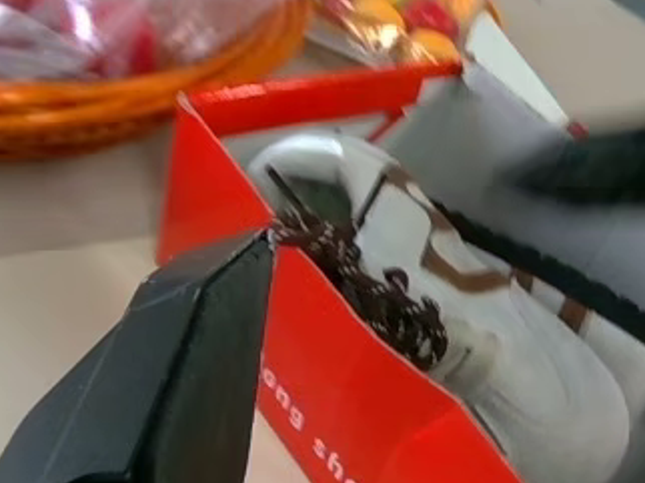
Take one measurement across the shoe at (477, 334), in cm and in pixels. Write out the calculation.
Real size ~ 14.7 cm
Edges: (284, 139), (614, 472)
Size in pixels = sqrt((614 - 284)**2 + (472 - 139)**2) = 469 px
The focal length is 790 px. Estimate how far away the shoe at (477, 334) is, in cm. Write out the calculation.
Depth = focal length * real size / size in pixels = 790 * 14.7 / 469 = 24.8 cm
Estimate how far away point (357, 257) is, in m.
0.235
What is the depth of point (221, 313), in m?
0.081
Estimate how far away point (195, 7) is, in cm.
33.0
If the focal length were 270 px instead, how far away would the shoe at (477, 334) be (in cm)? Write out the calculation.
Depth = focal length * real size / size in pixels = 270 * 14.7 / 469 = 8.5 cm
